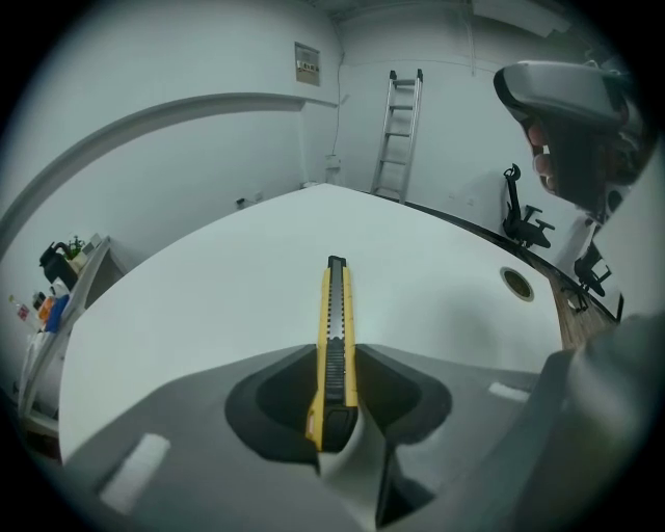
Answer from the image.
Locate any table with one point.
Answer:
x=208, y=280
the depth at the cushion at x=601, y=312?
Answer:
I can't tell, because I don't see any cushion.
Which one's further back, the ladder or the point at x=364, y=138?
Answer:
the point at x=364, y=138
